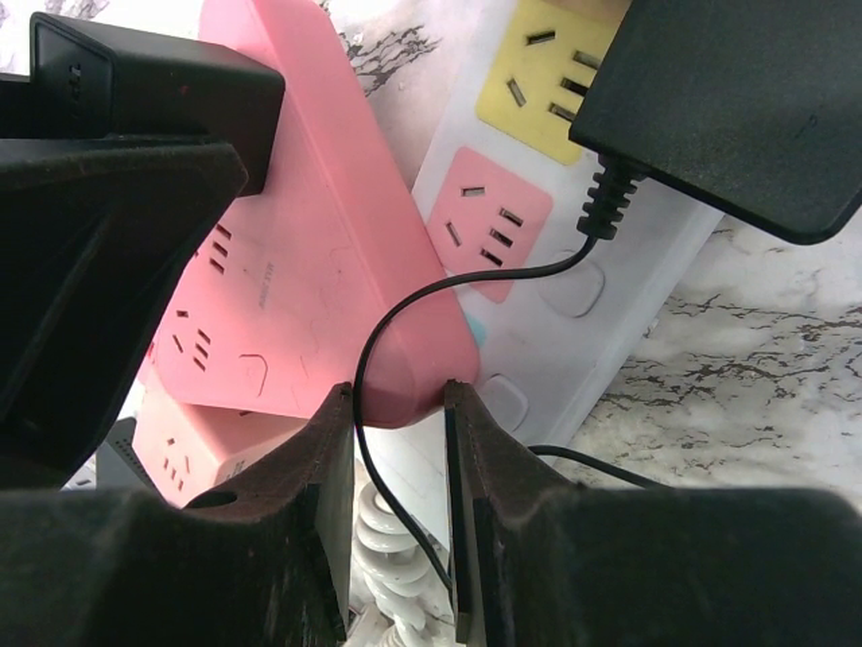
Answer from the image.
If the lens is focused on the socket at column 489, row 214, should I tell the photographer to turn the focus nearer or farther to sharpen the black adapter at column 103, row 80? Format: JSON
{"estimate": "nearer"}
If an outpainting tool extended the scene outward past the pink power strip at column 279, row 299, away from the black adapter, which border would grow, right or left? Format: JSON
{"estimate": "right"}
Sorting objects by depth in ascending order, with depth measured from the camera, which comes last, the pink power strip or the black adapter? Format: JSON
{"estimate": "the pink power strip"}
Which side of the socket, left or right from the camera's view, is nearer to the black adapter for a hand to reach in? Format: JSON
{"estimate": "left"}
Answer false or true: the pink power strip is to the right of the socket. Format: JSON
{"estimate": "false"}
